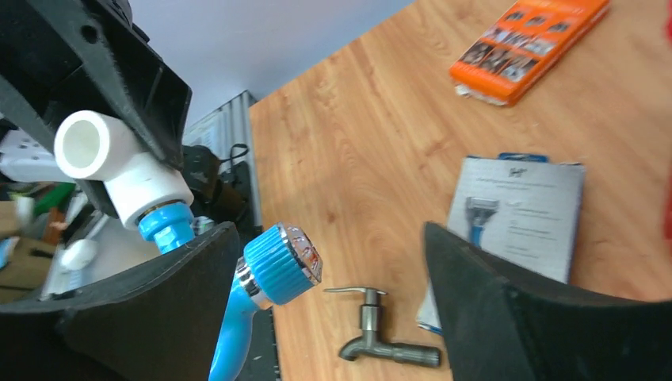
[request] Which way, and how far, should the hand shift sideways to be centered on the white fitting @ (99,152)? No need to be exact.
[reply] Left: 4 inches.
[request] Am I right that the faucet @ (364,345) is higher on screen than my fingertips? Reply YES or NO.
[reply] NO.
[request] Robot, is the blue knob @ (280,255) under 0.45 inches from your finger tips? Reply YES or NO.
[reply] NO.
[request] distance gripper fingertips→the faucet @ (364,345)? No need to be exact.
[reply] 10 inches.
